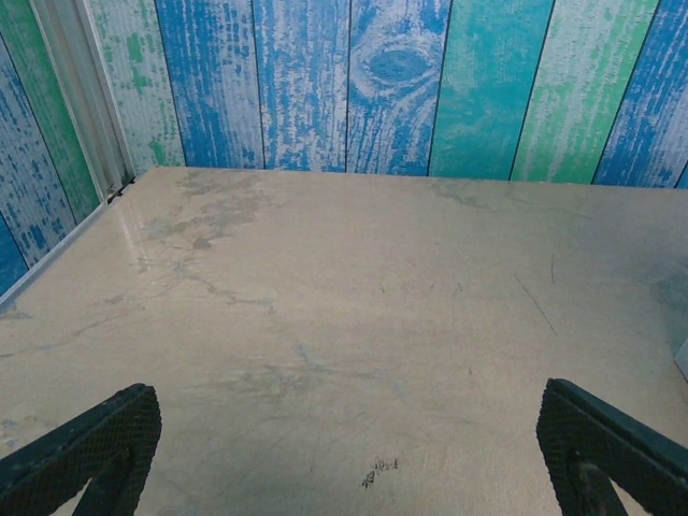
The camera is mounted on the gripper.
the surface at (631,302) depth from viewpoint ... 31 cm
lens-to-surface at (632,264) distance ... 34 cm
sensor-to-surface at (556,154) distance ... 47 cm
